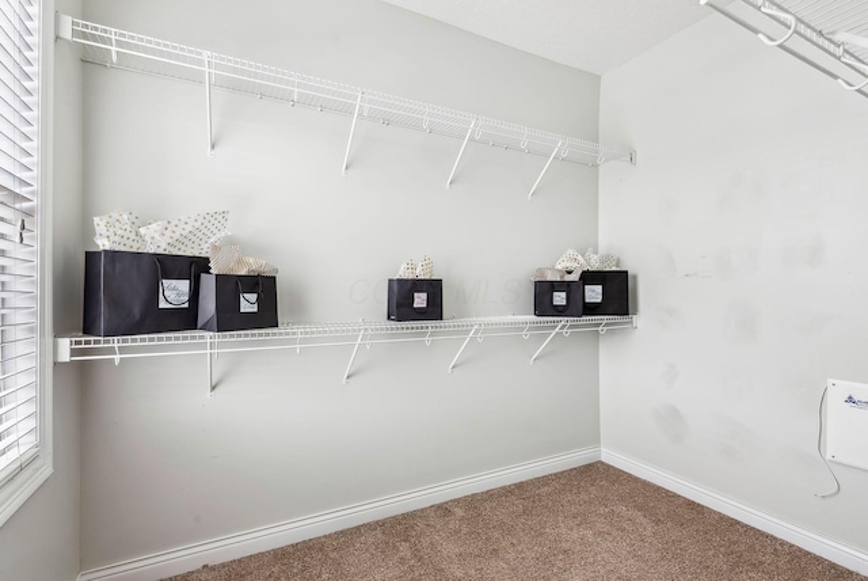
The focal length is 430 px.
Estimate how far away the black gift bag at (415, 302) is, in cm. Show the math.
Endpoints: (387, 300), (442, 300)
Real size ≈ 25.0 cm
Size in pixels = 442 - 387 = 55 px
Distance = focal length × real size / size in pixels = 430 × 25.0 / 55 = 195.5 cm
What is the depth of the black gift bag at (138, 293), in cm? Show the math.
Endpoints: (84, 271), (208, 271)
Real size ≈ 38.9 cm
Size in pixels = 208 - 84 = 124 px
Distance = focal length × real size / size in pixels = 430 × 38.9 / 124 = 134.9 cm
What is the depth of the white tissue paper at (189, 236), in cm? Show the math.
Endpoints: (139, 233), (229, 219)
Real size ≈ 32.0 cm
Size in pixels = √((229 - 139)² + (233 - 219)²) = 91 px
Distance = focal length × real size / size in pixels = 430 × 32.0 / 91 = 151.2 cm
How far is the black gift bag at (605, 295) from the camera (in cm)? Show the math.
Endpoints: (582, 292), (629, 292)
Real size ≈ 26.2 cm
Size in pixels = 629 - 582 = 47 px
Distance = focal length × real size / size in pixels = 430 × 26.2 / 47 = 239.7 cm
